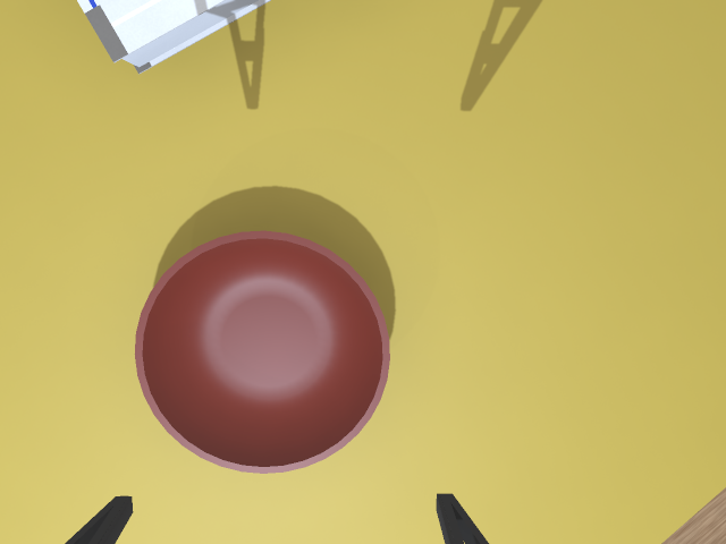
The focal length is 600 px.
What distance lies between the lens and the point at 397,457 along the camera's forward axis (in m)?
0.276

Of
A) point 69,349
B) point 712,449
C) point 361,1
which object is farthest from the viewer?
point 712,449

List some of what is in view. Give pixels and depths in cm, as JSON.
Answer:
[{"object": "bowl", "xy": [262, 351], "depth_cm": 26.0}]

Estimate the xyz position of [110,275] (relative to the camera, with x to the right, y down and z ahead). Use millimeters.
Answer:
(-108, 2, 255)

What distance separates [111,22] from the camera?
210 mm

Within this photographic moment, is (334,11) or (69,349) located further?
(69,349)

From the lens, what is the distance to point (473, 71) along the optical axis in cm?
24.7

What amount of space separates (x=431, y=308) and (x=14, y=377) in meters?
0.185

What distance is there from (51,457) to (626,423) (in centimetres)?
26.3

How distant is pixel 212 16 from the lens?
227 mm

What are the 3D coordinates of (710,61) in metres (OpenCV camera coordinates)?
(0.146, -0.088, 0.250)

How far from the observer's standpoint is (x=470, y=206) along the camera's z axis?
0.257m

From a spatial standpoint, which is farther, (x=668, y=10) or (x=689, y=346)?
(x=689, y=346)

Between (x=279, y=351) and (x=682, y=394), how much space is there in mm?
187

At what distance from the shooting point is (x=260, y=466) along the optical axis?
0.815 ft

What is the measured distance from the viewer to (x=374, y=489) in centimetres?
27.9

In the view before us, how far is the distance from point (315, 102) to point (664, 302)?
0.582 ft

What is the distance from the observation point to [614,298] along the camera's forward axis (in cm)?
26.7
